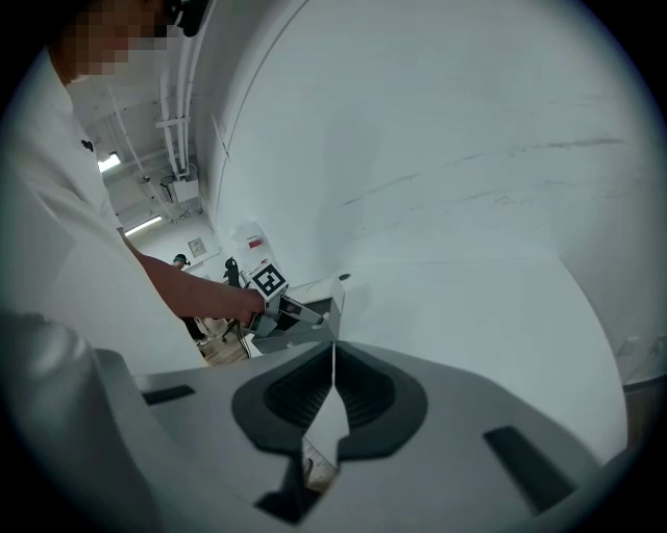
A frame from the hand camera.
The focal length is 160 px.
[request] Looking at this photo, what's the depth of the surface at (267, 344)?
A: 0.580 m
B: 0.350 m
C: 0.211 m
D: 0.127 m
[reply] B
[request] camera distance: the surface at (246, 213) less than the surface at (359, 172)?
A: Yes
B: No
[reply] B
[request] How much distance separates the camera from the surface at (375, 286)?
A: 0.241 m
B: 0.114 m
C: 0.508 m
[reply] C
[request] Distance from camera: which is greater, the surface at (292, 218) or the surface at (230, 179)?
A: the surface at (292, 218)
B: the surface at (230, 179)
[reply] B
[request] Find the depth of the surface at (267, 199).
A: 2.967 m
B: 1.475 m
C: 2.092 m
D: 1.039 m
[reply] D
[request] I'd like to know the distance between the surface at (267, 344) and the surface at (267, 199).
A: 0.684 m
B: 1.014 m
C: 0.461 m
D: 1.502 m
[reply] B
